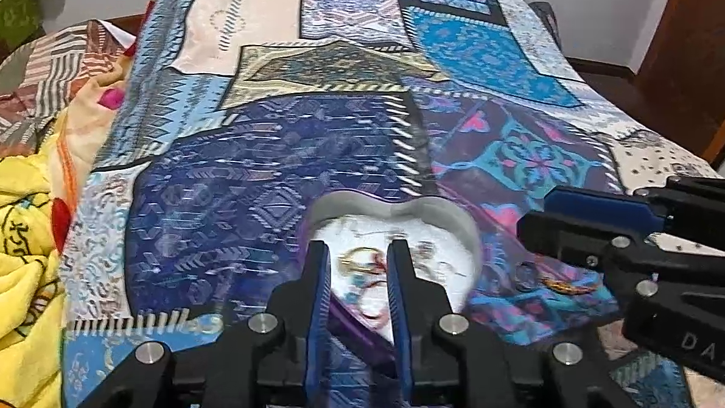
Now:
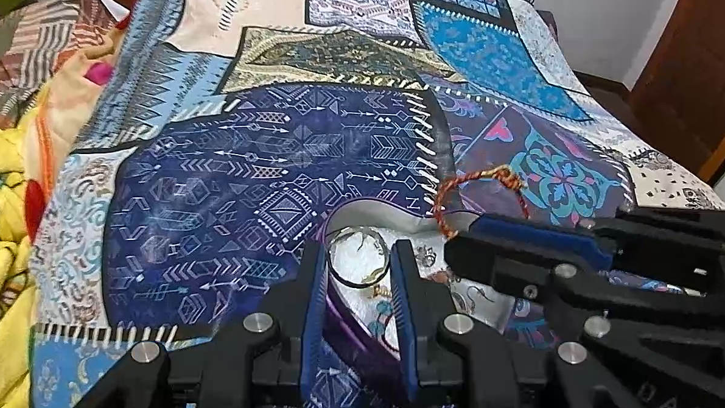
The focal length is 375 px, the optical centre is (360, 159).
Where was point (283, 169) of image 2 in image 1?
[276, 171]
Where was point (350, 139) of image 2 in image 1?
[334, 141]
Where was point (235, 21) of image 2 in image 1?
[234, 41]
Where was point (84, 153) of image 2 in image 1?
[104, 170]
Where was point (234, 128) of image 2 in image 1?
[233, 139]
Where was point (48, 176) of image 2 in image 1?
[72, 194]
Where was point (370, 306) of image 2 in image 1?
[347, 281]
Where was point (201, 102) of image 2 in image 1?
[203, 119]
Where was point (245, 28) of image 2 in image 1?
[243, 48]
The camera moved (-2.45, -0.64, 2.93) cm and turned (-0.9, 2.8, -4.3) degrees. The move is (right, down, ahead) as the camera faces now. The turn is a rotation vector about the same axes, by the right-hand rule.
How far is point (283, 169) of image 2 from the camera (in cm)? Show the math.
Same point in image 1: (276, 171)
Lens distortion: small
Without the rotation = (276, 171) rotated by (0.9, -2.8, 4.3) degrees = (256, 158)
Parallax in x = 256 - 283 = -27 px
Pixels from centre = 256 - 360 = -104 px
Depth = (focal length · move right - pixels from centre · move ahead) / parallax = (375 · (-2.45) - (-104) · 2.93) / (-27) = (-918.75 - (-304.72)) / (-27) = -614.03 / (-27) = 22.7 cm
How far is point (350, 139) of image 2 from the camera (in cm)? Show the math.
Same point in image 1: (334, 141)
Lens distortion: small
Without the rotation = (334, 141) rotated by (0.9, -2.8, 4.3) degrees = (317, 132)
Parallax in x = 317 - 350 = -33 px
Pixels from centre = 317 - 360 = -43 px
Depth = (focal length · move right - pixels from centre · move ahead) / parallax = (375 · (-2.45) - (-43) · 2.93) / (-33) = (-918.75 - (-125.99)) / (-33) = -792.76 / (-33) = 24.0 cm
